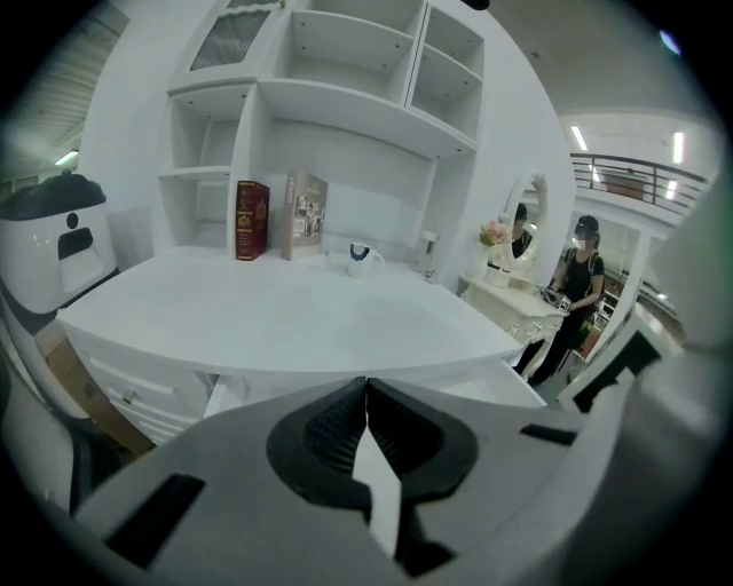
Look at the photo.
[request] Judging by depth only, is the point at (417,136) nearer to the viewer than the point at (416,246)? (Y/N)
[reply] Y
[request] The point at (477,198) or the point at (234,251): which one is nearer the camera?
[reply] The point at (234,251)
[request] how far away is the point at (447,425) from the camera in this shot
[reply] 5.3 centimetres
